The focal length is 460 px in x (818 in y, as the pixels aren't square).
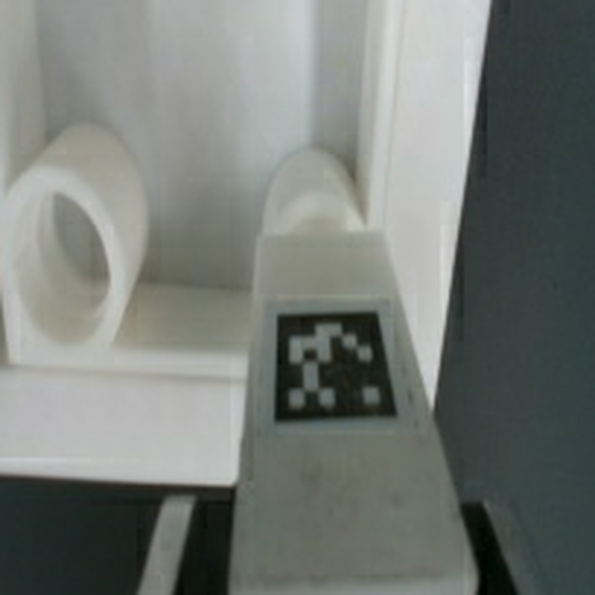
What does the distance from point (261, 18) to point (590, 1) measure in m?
0.10

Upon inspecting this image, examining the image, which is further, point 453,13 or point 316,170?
point 316,170

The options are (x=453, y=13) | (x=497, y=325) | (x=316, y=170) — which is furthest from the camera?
(x=497, y=325)

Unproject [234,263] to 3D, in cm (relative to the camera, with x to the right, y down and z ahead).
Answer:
(-2.1, -0.6, 15.1)

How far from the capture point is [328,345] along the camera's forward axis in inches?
3.18

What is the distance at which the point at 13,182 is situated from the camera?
0.12m

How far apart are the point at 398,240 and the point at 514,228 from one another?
5.7 cm

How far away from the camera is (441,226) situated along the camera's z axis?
12.3 cm

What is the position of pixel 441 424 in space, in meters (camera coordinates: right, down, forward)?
(0.055, 0.027, 0.175)

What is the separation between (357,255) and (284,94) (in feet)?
0.18

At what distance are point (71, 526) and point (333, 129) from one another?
0.422ft

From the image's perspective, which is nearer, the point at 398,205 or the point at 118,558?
the point at 398,205

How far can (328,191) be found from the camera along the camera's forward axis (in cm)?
12.4

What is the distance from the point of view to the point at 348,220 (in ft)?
0.40

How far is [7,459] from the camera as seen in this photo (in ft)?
0.44

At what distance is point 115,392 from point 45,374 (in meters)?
0.02

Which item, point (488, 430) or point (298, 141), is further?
point (488, 430)

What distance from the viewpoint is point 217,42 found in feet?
0.44

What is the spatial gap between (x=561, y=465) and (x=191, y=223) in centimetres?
15.2

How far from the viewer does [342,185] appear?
0.426ft

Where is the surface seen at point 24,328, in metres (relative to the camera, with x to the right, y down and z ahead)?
(-0.073, 0.005, 0.125)

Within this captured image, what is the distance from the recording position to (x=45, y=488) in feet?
0.56

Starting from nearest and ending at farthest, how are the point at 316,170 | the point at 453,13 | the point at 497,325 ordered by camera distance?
1. the point at 453,13
2. the point at 316,170
3. the point at 497,325
